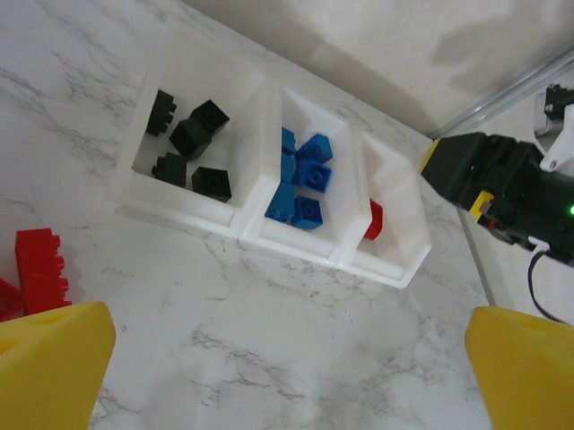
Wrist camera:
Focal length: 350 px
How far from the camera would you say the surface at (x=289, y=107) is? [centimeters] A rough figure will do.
41 centimeters
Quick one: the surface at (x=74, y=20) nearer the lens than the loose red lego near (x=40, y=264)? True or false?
False
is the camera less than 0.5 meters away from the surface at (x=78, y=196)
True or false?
True
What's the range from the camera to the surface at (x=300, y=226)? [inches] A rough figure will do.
16 inches
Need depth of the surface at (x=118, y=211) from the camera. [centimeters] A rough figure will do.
30 centimeters
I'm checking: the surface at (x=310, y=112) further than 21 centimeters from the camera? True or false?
True
